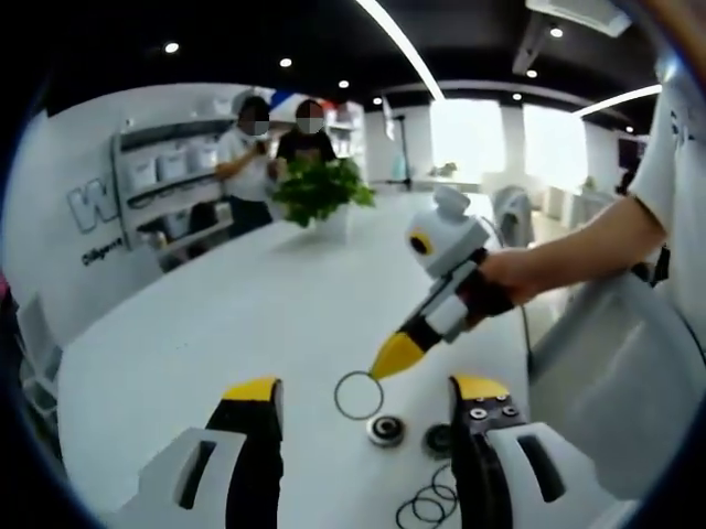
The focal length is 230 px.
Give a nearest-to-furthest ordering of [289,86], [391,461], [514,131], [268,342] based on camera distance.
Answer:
[391,461], [268,342], [289,86], [514,131]

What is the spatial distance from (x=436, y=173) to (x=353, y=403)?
435.1cm

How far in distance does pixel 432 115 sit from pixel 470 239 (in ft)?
17.998

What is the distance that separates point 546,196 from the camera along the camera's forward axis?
3472 millimetres

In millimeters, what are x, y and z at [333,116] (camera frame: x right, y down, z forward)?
(-428, -2546, 3249)

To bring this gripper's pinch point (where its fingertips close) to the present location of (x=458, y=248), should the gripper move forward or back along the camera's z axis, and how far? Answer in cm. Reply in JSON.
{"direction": "forward", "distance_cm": 8.3}

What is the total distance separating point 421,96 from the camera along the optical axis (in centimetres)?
409.8

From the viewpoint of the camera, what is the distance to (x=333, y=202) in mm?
761

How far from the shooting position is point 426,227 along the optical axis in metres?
0.216

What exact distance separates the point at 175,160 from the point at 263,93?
1527mm

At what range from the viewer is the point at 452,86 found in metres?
3.344

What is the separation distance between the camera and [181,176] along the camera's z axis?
1.441m

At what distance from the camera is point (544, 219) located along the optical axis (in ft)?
11.445

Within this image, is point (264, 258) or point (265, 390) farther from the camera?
point (264, 258)

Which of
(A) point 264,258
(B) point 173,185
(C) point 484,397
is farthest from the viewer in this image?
(B) point 173,185

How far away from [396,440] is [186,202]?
2809 mm

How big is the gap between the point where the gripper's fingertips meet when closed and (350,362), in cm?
22.6

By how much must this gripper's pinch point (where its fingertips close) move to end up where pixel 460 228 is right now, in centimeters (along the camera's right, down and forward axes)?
(8.9, -9.7, 8.4)

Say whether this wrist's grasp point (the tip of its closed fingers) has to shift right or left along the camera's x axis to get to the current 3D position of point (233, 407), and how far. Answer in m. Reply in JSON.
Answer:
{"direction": "left", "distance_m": 0.055}

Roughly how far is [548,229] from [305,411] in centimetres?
429.1

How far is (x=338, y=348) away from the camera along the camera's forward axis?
356 millimetres

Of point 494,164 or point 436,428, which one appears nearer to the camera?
point 436,428

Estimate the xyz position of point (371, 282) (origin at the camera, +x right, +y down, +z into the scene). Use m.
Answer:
(0.026, 0.028, 0.539)

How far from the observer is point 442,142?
4.344 meters

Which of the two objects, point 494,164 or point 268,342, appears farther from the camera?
point 494,164

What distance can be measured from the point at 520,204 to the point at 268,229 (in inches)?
47.56

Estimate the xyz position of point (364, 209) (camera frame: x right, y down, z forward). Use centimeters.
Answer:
(2.8, -34.9, 131.8)
